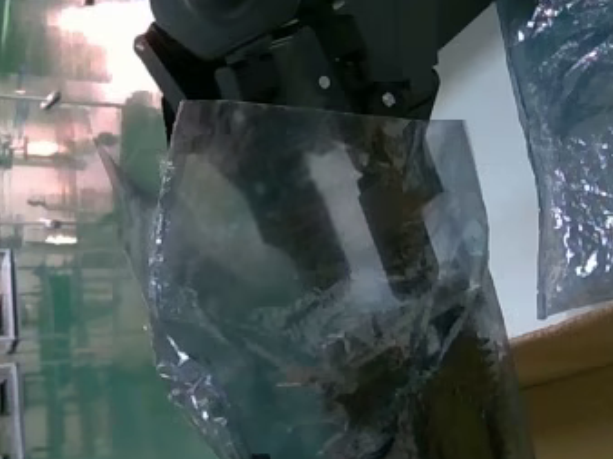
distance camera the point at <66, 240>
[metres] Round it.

4.95 metres

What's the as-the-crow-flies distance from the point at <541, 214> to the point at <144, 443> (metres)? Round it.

3.48 metres

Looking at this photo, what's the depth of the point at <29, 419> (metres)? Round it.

5.83 metres

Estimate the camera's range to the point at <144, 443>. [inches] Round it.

142 inches

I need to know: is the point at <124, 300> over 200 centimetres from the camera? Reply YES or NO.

YES

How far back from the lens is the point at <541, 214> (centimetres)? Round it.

47 centimetres

